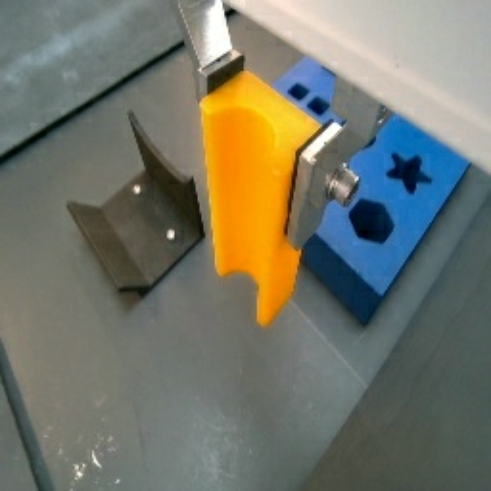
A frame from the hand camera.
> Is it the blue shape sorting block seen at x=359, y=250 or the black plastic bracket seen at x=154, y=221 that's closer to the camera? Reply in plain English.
Measured from the camera, the closer of the blue shape sorting block seen at x=359, y=250 and the black plastic bracket seen at x=154, y=221 is the blue shape sorting block.
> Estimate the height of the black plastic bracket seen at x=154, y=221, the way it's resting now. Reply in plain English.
The black plastic bracket seen at x=154, y=221 rises 0.060 m from the work surface.
